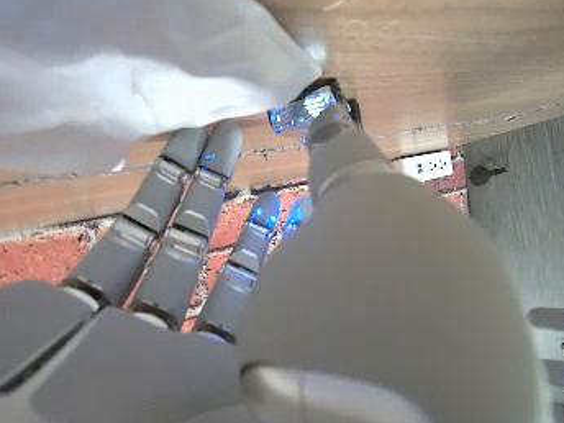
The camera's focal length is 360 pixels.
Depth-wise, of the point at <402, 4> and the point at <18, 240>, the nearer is the point at <402, 4>.
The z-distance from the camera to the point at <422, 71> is 0.179 m.
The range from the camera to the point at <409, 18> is 0.118 m.
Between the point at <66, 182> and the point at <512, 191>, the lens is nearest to the point at <66, 182>.
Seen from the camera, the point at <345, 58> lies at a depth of 0.136 m.
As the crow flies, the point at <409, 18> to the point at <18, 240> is 0.446 m.
